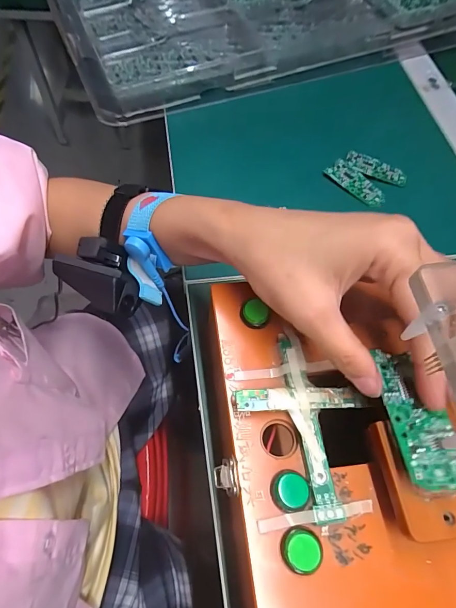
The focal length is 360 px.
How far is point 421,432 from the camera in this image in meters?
0.159

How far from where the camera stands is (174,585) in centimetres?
39.2

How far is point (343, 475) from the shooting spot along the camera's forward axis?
0.576 feet

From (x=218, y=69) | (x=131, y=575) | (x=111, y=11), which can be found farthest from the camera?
(x=111, y=11)

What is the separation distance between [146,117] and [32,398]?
1.045ft

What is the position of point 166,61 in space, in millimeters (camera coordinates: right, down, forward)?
(-74, -280, 430)

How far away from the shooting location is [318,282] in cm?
15.9

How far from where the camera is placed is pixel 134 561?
357 millimetres

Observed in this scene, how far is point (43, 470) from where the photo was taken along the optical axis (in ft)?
0.712

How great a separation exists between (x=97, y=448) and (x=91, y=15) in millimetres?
517

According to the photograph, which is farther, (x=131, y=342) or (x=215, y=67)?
(x=131, y=342)

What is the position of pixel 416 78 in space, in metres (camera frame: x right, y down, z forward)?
(0.229, -0.275, 0.475)

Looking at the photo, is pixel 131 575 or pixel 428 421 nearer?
pixel 428 421

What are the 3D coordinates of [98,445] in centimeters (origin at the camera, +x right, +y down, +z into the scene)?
(-10.9, 11.9, 28.7)

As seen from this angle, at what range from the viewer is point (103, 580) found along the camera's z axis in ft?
1.149

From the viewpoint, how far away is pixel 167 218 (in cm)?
21.3

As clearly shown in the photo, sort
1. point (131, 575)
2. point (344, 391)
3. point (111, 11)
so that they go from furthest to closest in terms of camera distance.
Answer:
point (111, 11) > point (131, 575) > point (344, 391)

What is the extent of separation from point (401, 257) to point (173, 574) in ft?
1.439

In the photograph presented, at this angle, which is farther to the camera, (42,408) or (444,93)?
(444,93)

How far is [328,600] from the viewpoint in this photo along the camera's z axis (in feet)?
0.496

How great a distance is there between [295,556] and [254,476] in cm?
3.6

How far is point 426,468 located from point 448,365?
51 millimetres

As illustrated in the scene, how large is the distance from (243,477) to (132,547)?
28.0 centimetres
